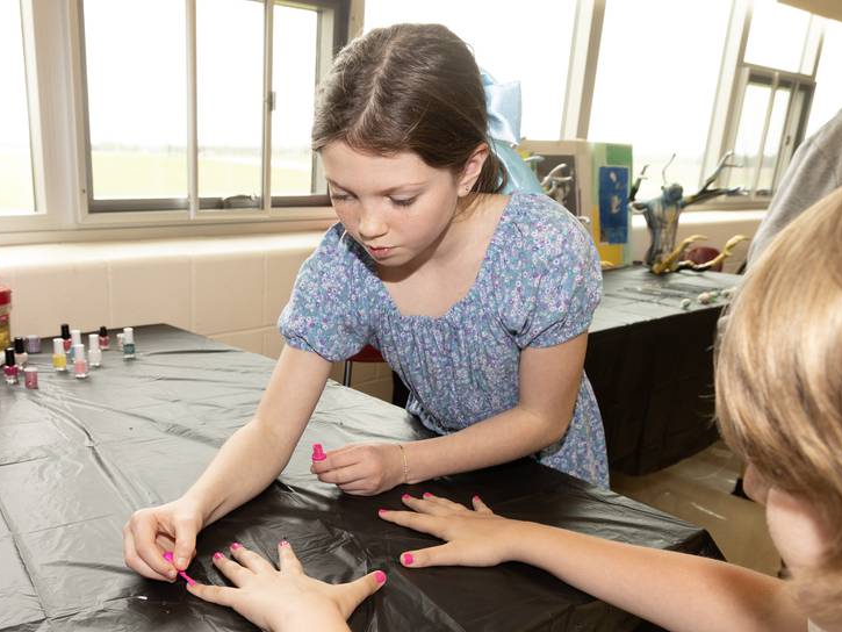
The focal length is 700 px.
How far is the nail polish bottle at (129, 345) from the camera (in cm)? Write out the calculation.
Edge pixels: (127, 327), (129, 359)
Actual size: about 6.4 cm
Size in the image = sqrt((129 - 127)^2 + (359 - 327)^2) = 32 px
Depth = focal length * actual size / size in the image = 700 * 6.4 / 32 = 140.0 cm
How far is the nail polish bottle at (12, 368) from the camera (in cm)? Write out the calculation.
Edge pixels: (7, 347), (13, 385)
Actual size: about 6.5 cm
Size in the image = sqrt((13 - 7)^2 + (385 - 347)^2) = 38 px
Depth = focal length * actual size / size in the image = 700 * 6.5 / 38 = 119.7 cm
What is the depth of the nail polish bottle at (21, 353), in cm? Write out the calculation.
Edge pixels: (17, 337), (22, 369)
Actual size: about 6.1 cm
Size in the image = sqrt((22 - 17)^2 + (369 - 337)^2) = 32 px
Depth = focal length * actual size / size in the image = 700 * 6.1 / 32 = 133.4 cm
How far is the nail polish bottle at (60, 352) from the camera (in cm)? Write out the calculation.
Edge pixels: (59, 337), (59, 372)
Actual size: about 6.4 cm
Size in the image = 372 - 337 = 35 px
Depth = focal length * actual size / size in the image = 700 * 6.4 / 35 = 128.0 cm
